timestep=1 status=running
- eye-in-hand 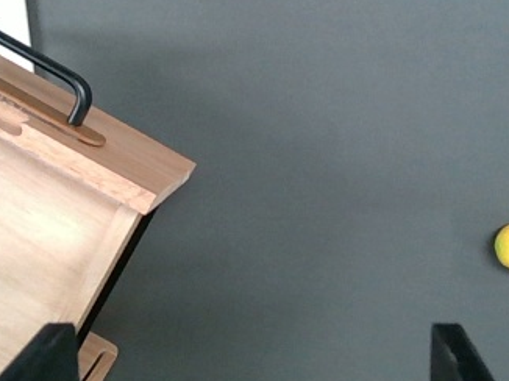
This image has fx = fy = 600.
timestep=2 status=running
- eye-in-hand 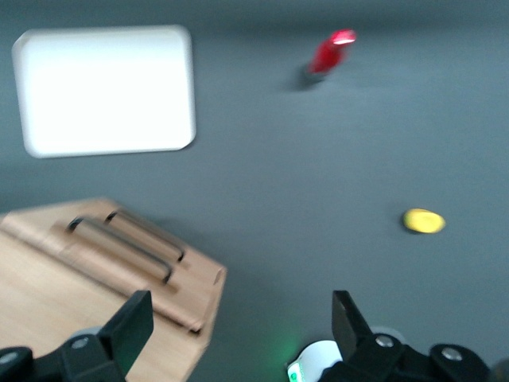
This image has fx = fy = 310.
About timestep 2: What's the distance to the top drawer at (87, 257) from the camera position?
0.365 m from the camera.
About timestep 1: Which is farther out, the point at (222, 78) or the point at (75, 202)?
The more distant is the point at (222, 78).
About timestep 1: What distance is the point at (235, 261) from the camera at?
About 0.702 m from the camera.
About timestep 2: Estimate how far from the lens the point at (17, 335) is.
It's 0.305 m away.
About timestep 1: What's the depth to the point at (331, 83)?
Approximately 0.650 m.
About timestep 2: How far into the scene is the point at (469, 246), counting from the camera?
0.758 m or so.
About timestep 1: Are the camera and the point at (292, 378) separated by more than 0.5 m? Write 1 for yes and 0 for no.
1
